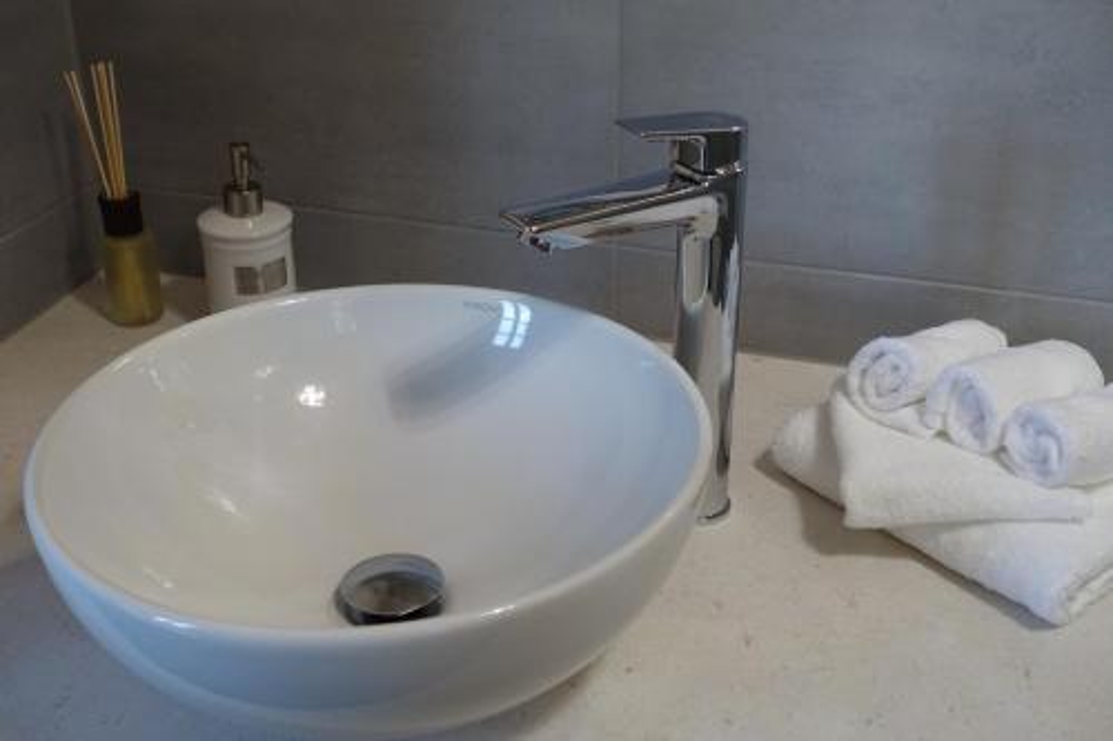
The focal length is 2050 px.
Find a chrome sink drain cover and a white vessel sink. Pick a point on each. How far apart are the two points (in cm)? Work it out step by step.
Chrome sink drain cover: at (390, 590), depth ≈ 129.2 cm
White vessel sink: at (352, 479), depth ≈ 138.7 cm
Difference in the image plane ≈ 7.3 cm
Depth difference = 138.7 − 129.2 = 9.5 cm
Total distance = √(difference in the image plane² + depth difference²) = √(7.3² + 9.5²) = 12.0 cm
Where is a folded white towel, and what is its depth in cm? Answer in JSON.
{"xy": [931, 479], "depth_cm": 134.3}
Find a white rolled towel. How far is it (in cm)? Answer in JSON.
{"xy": [1005, 390], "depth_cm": 137.2}
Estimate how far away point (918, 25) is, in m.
1.45
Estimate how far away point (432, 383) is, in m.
1.43
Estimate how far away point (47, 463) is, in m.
1.23
